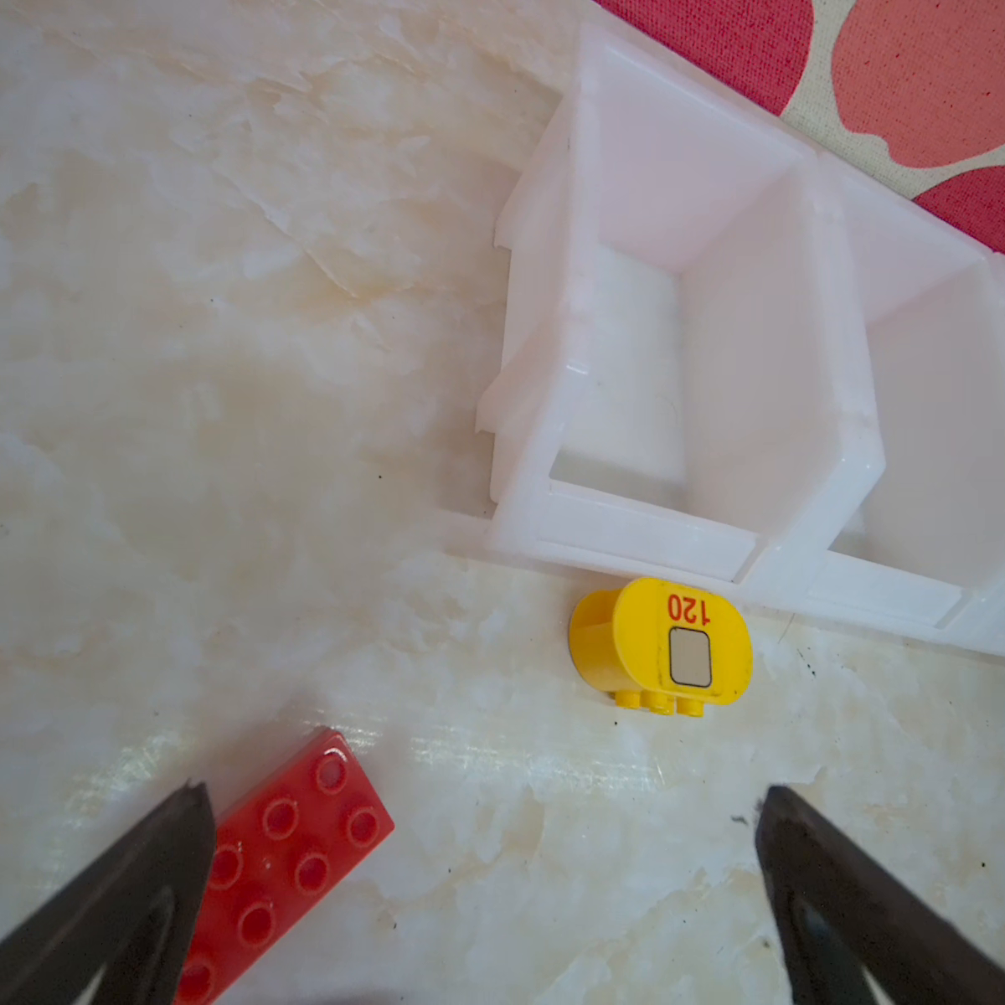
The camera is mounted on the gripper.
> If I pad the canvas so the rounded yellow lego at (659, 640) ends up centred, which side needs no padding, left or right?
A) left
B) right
A) left
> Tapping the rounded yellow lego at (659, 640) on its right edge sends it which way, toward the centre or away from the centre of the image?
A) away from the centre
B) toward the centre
B) toward the centre
